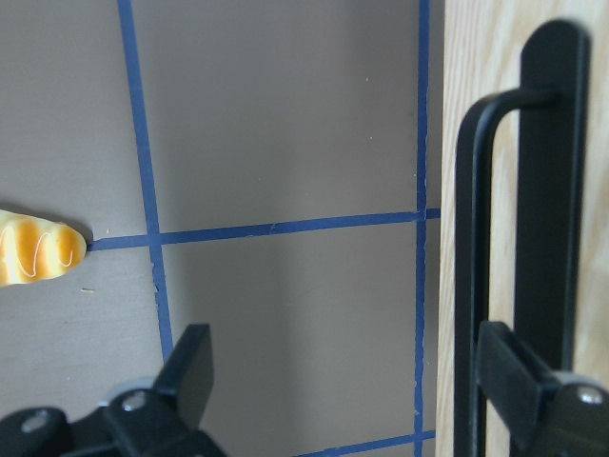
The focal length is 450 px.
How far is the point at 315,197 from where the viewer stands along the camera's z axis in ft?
1.23

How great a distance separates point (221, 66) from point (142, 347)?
0.24 metres

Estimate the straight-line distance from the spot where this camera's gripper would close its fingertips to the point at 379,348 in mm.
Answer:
275

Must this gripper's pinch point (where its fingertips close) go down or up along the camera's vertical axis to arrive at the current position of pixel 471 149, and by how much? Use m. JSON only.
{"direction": "up", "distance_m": 0.064}

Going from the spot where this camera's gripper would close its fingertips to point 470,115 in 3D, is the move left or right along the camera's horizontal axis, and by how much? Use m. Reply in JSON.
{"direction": "right", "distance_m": 0.041}

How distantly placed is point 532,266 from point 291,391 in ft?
0.93

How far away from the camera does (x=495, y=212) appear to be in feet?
0.69

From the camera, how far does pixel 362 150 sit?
0.38 meters

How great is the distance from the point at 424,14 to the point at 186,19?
0.19 meters

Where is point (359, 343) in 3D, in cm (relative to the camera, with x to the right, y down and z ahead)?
(4.3, 10.8, 41.3)

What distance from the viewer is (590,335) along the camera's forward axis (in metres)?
0.17

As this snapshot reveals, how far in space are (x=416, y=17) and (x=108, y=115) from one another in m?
0.25

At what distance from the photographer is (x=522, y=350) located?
4.81 inches

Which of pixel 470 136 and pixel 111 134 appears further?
pixel 111 134

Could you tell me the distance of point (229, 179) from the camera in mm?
359

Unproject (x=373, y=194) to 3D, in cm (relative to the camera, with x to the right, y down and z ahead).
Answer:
(5.3, -2.8, 38.6)

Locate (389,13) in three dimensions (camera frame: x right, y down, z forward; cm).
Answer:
(6.2, -17.1, 35.7)

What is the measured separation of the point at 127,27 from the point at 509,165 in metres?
0.28

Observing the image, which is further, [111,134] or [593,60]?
[111,134]

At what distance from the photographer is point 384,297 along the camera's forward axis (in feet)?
1.34

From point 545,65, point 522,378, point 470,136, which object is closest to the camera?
point 522,378

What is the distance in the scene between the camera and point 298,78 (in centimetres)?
35.3

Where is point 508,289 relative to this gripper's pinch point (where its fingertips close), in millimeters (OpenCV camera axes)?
(79, -10, 45)

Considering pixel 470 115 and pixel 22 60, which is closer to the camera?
pixel 470 115

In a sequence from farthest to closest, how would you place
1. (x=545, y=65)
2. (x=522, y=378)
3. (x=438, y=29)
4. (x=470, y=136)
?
(x=438, y=29)
(x=545, y=65)
(x=470, y=136)
(x=522, y=378)

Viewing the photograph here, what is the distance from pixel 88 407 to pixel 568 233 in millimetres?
383

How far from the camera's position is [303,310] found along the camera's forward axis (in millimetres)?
395
